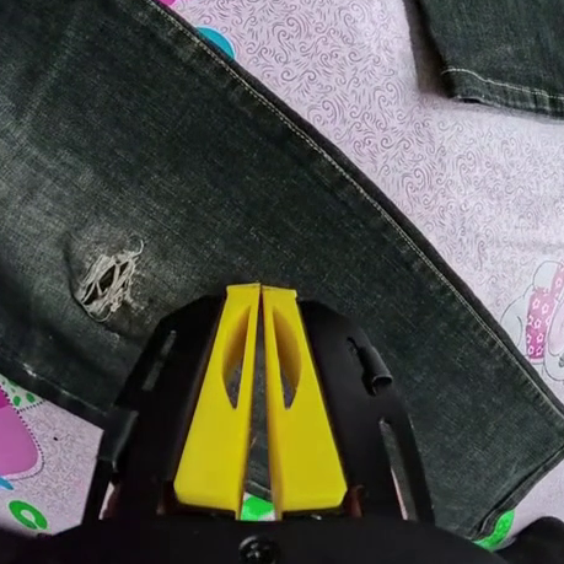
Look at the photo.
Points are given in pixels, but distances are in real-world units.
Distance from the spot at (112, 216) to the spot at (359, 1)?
0.265 m.
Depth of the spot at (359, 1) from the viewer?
0.226 m.
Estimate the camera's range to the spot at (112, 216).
0.248 m.
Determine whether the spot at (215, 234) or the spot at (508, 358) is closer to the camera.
The spot at (215, 234).
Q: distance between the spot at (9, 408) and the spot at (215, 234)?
0.306 m.
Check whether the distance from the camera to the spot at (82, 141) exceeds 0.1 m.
Yes.
